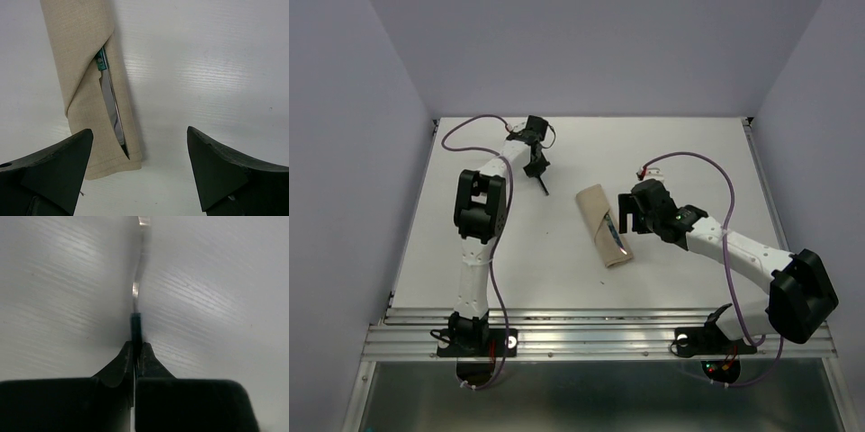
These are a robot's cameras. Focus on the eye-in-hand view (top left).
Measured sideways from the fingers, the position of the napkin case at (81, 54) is 2.8 inches left.
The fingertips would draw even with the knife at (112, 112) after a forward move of 2.5 inches.
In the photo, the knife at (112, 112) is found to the left of the gripper.
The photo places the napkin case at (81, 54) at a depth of 8.4 inches.
